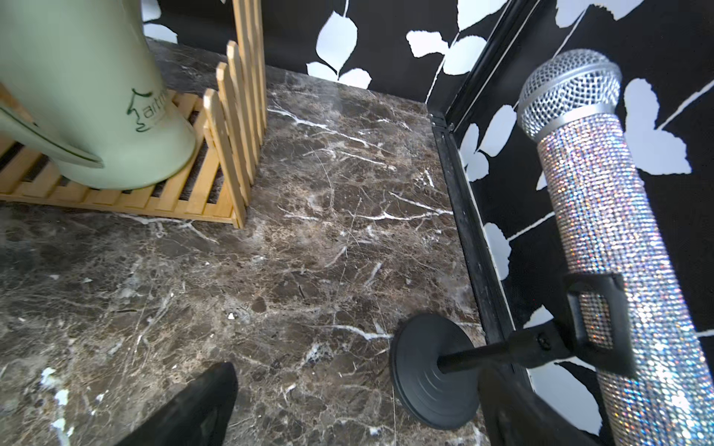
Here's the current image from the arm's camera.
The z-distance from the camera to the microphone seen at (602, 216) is 132 mm.
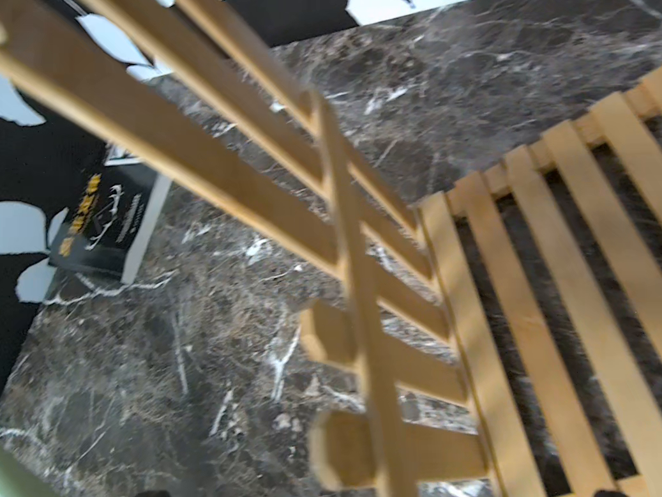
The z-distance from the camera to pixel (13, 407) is 599 mm.
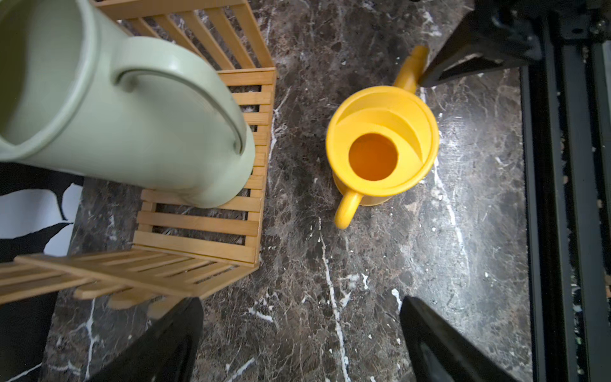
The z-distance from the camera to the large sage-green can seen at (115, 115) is 142 mm.
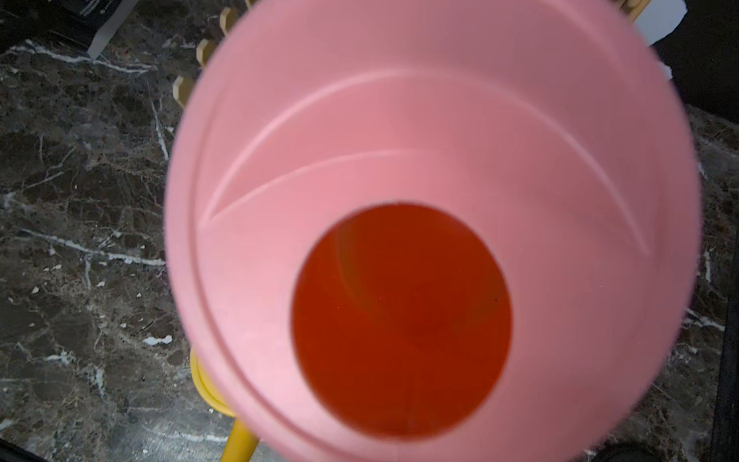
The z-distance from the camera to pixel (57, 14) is 500 mm.
